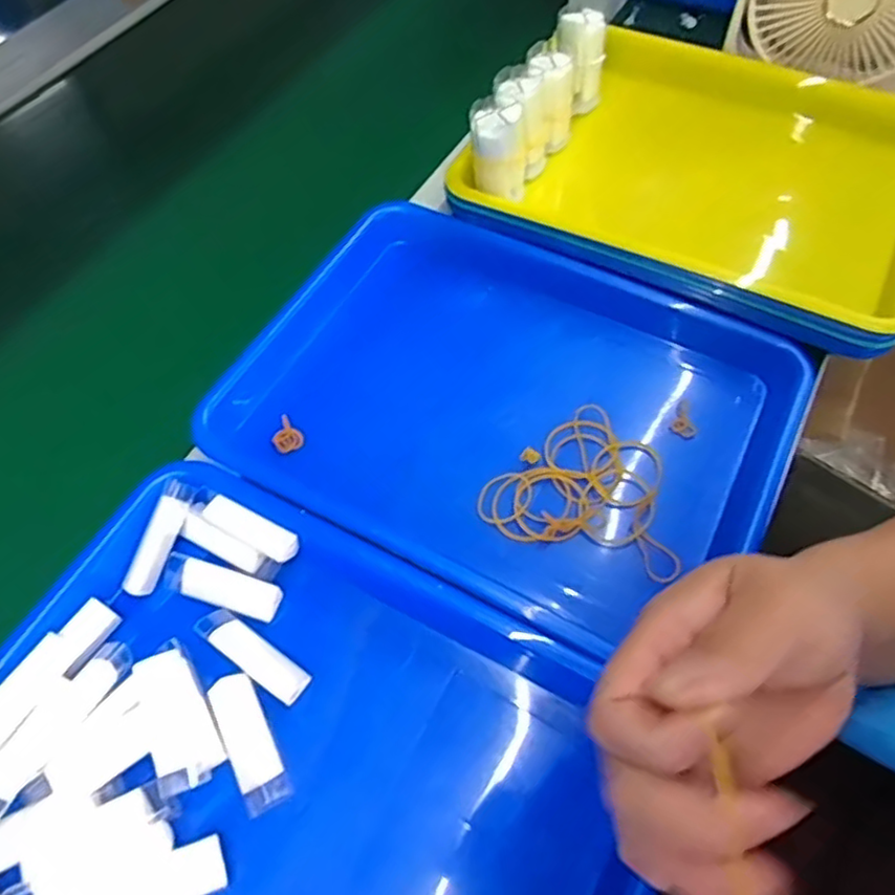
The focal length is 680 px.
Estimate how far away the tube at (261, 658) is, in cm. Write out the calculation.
Edges: (204, 617), (302, 694)
Actual span ~ 6.6 cm
Span in pixels = sqrt((302 - 204)**2 + (694 - 617)**2) = 125 px
Depth = focal length * actual span / span in pixels = 680 * 6.6 / 125 = 35.9 cm
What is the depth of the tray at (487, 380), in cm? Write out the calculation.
Edges: (290, 300), (763, 537)
Actual span ~ 35.4 cm
Span in pixels = sqrt((763 - 290)**2 + (537 - 300)**2) = 529 px
Depth = focal length * actual span / span in pixels = 680 * 35.4 / 529 = 45.5 cm
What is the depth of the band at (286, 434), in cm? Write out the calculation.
Edges: (280, 418), (304, 445)
Actual span ~ 2.3 cm
Span in pixels = sqrt((304 - 280)**2 + (445 - 418)**2) = 36 px
Depth = focal length * actual span / span in pixels = 680 * 2.3 / 36 = 43.4 cm
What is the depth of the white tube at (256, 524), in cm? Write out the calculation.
Edges: (205, 506), (296, 554)
Actual span ~ 6.0 cm
Span in pixels = sqrt((296 - 205)**2 + (554 - 506)**2) = 103 px
Depth = focal length * actual span / span in pixels = 680 * 6.0 / 103 = 39.6 cm
